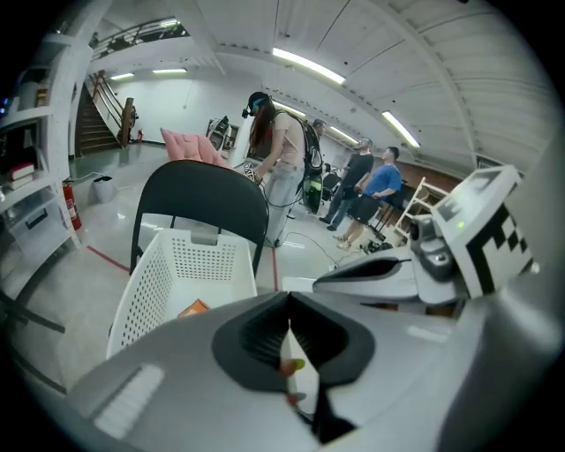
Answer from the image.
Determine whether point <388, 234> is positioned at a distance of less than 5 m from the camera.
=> Yes.
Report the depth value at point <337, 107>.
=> Around 2.95 m.
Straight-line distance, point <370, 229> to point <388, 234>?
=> Around 0.71 m.
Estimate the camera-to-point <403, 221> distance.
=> Around 3.00 m.
